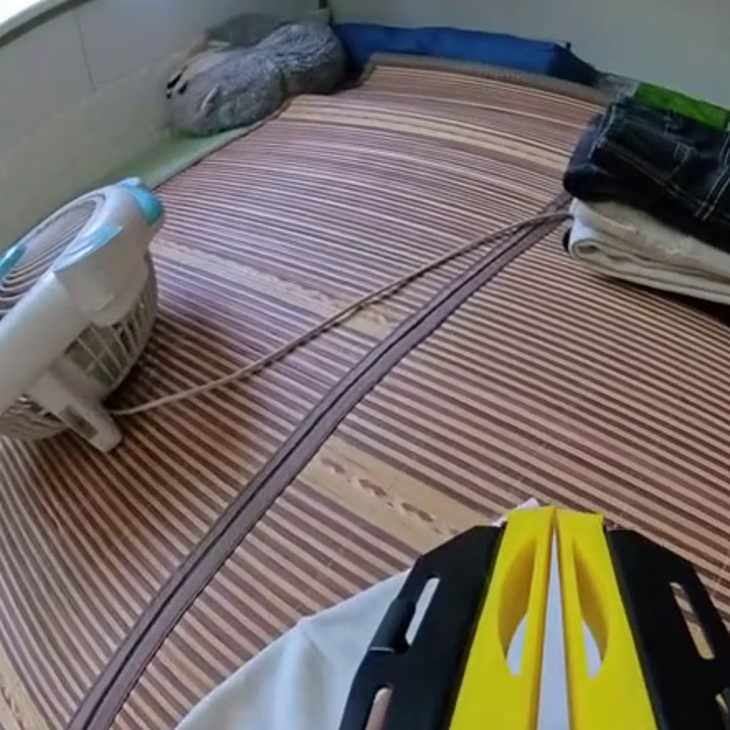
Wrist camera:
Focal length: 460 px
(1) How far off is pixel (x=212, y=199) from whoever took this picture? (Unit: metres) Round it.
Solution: approx. 1.08 metres
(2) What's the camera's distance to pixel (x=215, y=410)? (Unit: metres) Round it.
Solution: approx. 0.60 metres
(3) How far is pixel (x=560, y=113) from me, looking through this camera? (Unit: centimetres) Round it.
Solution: approx. 115 centimetres
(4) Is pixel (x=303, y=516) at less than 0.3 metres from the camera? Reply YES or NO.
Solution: NO
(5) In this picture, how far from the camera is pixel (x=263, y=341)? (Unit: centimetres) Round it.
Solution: approx. 67 centimetres
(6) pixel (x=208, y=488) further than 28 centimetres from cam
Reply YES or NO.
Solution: YES
